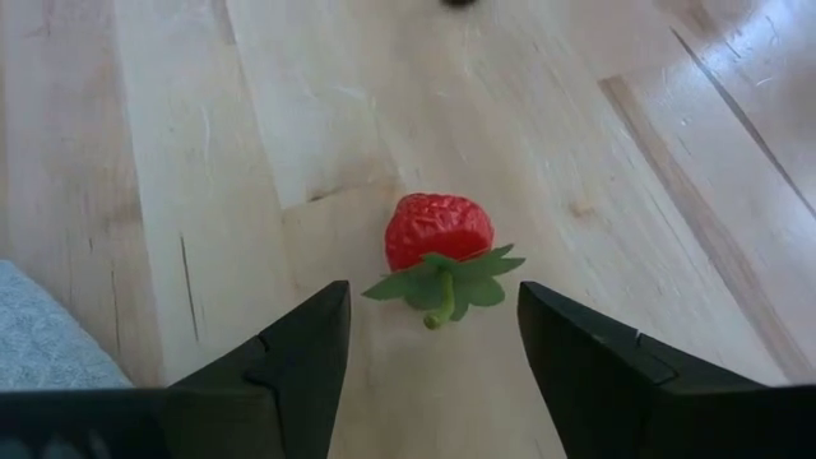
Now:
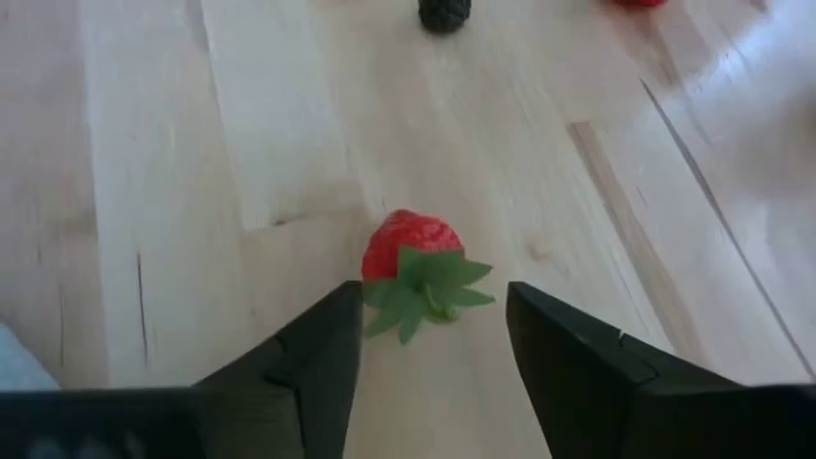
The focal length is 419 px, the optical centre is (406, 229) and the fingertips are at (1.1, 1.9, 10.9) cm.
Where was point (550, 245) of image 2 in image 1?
[591, 201]
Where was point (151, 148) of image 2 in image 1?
[187, 138]
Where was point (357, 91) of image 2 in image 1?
[382, 68]
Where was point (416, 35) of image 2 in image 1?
[436, 8]
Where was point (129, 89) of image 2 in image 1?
[163, 86]
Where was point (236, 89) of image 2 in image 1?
[264, 77]
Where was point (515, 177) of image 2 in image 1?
[549, 137]
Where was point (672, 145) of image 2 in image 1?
[713, 93]
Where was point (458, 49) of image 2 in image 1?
[479, 17]
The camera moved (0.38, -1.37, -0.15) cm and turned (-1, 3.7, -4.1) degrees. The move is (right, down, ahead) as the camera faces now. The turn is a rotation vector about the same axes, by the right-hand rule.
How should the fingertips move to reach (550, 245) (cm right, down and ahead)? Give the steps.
Same point in image 1: (591, 201)
Lens distortion: small
Corrected for the turn = (591, 201) rotated by (1, -3.7, 4.1) degrees = (561, 206)
Shift in y = 206 - 245 = -39 px
Pixels from centre = 206 - 229 = -23 px
Depth = (focal length * move down - pixels from centre * move ahead) / shift = (419 * (-1.37) - (-23) * (-0.15)) / (-39) = (-574.03 - 3.45) / (-39) = -577.48 / (-39) = 14.8 cm
Right of the camera = (x - centre x) * depth / focal length = (550 - 406) * 14.8 / 419 = 5.1 cm
Down from the camera = (y - centre y) * depth / focal length = (245 - 229) * 14.8 / 419 = 0.6 cm
From the fingertips = (right, down, depth) - fingertips = (5.1, 0.6, 14.8) - (1.1, 1.9, 10.9) = (4.0, -1.3, 3.9) cm
Would the fingertips close on that exact spot? no
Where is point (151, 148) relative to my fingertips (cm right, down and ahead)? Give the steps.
Same point in image 1: (187, 138)
Lens distortion: small
Corrected for the turn = (187, 138) rotated by (1, -3.7, 4.1) degrees = (158, 110)
Shift in y = 110 - 148 = -38 px
Pixels from centre = 110 - 229 = -119 px
Depth = (focal length * move down - pixels from centre * move ahead) / shift = (419 * (-1.37) - (-119) * (-0.15)) / (-38) = (-574.03 - 17.85) / (-38) = -591.88 / (-38) = 15.6 cm
Right of the camera = (x - centre x) * depth / focal length = (151 - 406) * 15.6 / 419 = -9.5 cm
Down from the camera = (y - centre y) * depth / focal length = (148 - 229) * 15.6 / 419 = -3.0 cm
From the fingertips = (right, down, depth) - fingertips = (-9.5, -3.0, 15.6) - (1.1, 1.9, 10.9) = (-10.6, -4.9, 4.7) cm
Would the fingertips close on that exact spot? no
